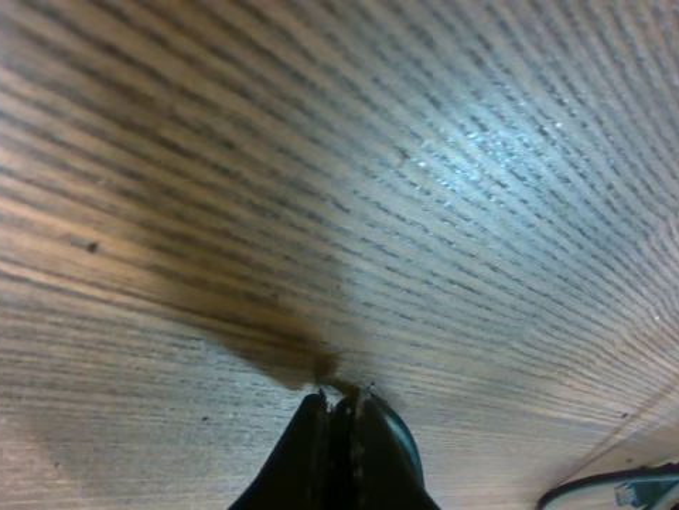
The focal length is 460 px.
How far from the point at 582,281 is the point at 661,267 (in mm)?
26

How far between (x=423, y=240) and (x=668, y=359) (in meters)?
0.144

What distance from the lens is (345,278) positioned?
78 millimetres

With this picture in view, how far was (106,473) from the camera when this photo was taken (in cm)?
9.8

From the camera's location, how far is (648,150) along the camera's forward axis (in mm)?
79

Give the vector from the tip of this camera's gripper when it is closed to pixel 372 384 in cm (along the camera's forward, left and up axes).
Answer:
(1.2, -0.8, 0.4)

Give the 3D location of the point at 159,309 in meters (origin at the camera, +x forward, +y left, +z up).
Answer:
(0.070, 0.027, -0.008)

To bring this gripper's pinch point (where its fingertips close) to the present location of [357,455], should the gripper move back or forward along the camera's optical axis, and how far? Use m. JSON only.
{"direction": "back", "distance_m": 0.027}

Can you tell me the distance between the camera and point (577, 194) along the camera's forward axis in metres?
0.082

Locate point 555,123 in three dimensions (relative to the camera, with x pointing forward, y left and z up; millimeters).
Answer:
(69, -33, 20)

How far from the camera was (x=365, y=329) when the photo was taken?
0.297ft

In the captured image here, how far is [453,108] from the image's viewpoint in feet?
0.201

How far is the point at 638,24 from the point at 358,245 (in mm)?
49

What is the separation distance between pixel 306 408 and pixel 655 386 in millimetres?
169

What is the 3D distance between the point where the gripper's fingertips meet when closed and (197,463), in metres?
0.039

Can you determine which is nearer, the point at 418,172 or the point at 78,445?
the point at 418,172

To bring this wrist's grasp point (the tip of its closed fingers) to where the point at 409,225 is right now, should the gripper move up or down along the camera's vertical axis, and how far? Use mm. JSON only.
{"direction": "up", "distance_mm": 39}

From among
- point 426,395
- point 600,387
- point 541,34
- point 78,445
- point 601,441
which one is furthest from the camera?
point 601,441

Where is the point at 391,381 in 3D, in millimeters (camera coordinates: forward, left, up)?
(109, -12, -30)

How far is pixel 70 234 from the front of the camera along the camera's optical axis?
0.185 ft

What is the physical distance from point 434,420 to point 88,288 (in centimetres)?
10.4

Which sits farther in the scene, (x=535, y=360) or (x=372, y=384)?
(x=535, y=360)

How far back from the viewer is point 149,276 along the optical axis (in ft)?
0.213

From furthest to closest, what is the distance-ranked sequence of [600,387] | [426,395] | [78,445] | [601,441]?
[601,441], [600,387], [426,395], [78,445]

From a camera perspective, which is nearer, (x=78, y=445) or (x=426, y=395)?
(x=78, y=445)

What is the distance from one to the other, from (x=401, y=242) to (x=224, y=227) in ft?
0.096

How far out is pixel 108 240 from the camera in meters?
0.059
